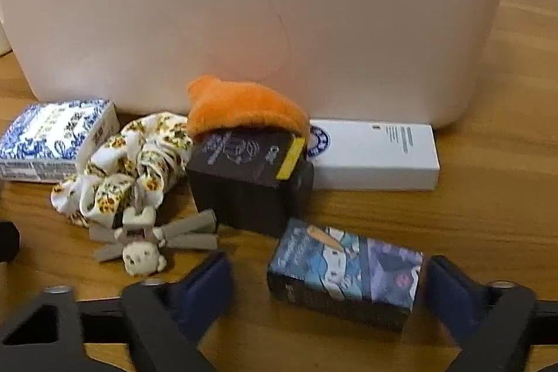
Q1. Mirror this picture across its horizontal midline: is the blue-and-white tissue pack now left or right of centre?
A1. Left

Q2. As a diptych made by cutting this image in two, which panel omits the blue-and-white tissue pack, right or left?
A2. Right

